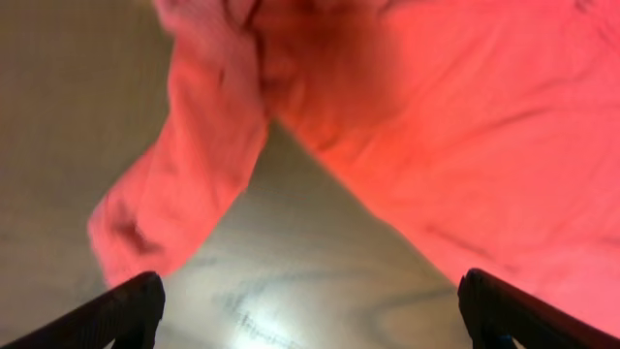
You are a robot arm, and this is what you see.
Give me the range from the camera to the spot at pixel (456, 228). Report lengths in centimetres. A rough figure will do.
28
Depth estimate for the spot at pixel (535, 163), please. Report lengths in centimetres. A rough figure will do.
29
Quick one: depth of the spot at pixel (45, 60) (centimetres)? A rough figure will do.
23
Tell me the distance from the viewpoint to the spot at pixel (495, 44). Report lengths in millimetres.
285
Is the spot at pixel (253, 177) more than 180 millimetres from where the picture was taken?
yep
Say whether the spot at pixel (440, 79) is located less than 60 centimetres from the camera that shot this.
yep
